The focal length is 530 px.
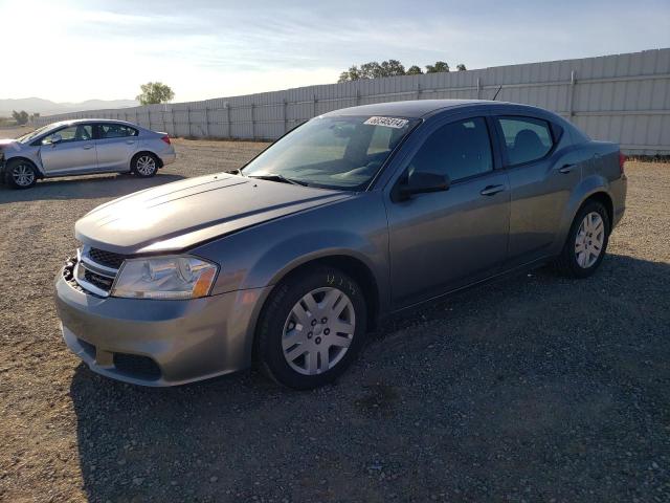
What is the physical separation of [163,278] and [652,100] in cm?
1654

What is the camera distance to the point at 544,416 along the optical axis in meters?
2.94

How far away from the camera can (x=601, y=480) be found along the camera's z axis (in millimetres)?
2434

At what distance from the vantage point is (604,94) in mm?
16266

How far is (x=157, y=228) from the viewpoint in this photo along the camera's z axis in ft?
10.0

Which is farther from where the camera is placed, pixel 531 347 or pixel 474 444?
pixel 531 347

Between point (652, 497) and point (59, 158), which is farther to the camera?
point (59, 158)

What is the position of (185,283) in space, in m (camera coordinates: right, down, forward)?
(-0.77, 0.17, 2.76)

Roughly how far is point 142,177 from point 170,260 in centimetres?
1194

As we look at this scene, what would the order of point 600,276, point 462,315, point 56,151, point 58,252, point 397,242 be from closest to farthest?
1. point 397,242
2. point 462,315
3. point 600,276
4. point 58,252
5. point 56,151

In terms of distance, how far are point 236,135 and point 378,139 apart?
33.5 m

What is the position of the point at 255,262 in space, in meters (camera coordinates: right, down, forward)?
(-0.42, 0.06, 2.86)

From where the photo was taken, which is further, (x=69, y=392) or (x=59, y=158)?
(x=59, y=158)

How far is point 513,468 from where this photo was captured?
8.29ft

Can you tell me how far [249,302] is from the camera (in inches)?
112

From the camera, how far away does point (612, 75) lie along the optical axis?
15984mm

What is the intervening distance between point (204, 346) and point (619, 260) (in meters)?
4.72

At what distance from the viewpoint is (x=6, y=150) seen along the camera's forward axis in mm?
11977

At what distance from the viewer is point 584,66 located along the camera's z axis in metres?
16.5

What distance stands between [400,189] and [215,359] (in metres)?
1.57

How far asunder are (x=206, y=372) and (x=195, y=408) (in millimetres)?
389

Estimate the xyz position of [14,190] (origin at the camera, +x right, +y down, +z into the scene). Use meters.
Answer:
(-7.38, -1.41, 12.24)

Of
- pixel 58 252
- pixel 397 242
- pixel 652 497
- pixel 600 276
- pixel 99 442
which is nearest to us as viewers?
pixel 652 497
